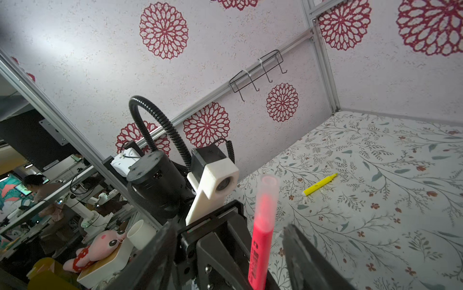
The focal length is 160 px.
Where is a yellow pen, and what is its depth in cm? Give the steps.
Position in the image: (327, 179)
Opposite edges: (305, 193), (337, 173)
Size in the image = √((337 − 305)² + (193 − 173)²) = 38 px
Real size ≈ 11.7 cm
Distance from the camera = focal length × real size / size in the image = 160 × 11.7 / 38 = 49.3 cm
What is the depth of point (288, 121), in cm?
81.0
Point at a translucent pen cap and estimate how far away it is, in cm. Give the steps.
Position in the image: (267, 196)
Opposite edges: (256, 201), (276, 204)
Size in the image = √((276 − 256)² + (204 − 201)²) = 20 px
Real size ≈ 1.4 cm
Distance from the camera = focal length × real size / size in the image = 160 × 1.4 / 20 = 11.2 cm
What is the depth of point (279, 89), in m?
0.753
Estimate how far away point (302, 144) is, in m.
0.718
